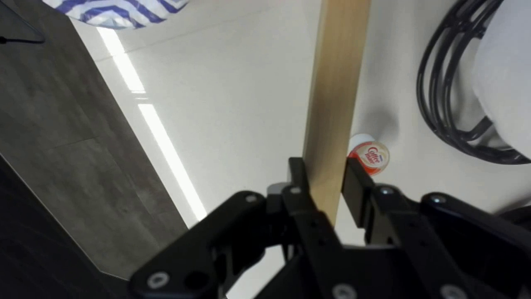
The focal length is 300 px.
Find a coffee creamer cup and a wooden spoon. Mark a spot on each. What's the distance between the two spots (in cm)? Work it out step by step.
Coffee creamer cup: pixel (372, 158), depth ≈ 25.8 cm
Wooden spoon: pixel (337, 75), depth ≈ 14.6 cm
Difference across the image ≈ 6.9 cm
Depth difference = 25.8 - 14.6 = 11.2 cm
Total distance = √(difference across the image² + depth difference²) = √(6.9² + 11.2²) = 13.2 cm
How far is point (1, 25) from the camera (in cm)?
102.7
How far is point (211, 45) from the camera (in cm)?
24.3
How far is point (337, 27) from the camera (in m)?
0.137
